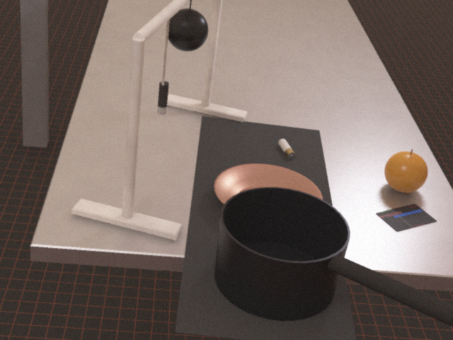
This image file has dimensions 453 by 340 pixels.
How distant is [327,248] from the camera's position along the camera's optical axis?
3.388 feet

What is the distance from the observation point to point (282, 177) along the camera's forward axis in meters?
1.22

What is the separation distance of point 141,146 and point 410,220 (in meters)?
0.47

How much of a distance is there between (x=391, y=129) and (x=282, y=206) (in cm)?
49.8

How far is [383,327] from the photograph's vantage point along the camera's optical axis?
76.17 inches

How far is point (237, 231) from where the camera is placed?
3.430 ft

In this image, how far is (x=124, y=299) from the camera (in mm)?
1909

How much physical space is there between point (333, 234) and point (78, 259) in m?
0.35

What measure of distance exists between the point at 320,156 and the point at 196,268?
1.355 feet

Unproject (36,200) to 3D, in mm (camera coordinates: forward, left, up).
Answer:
(2240, 571, -92)

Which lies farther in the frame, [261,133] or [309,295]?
[261,133]

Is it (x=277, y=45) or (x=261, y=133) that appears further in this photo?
(x=277, y=45)

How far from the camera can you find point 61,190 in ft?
3.74

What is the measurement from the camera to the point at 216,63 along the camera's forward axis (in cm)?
164.8

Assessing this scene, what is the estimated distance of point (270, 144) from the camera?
4.419 feet

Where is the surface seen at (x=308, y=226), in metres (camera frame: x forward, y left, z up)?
(1.050, -0.115, -0.079)

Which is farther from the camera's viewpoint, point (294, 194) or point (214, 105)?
point (214, 105)
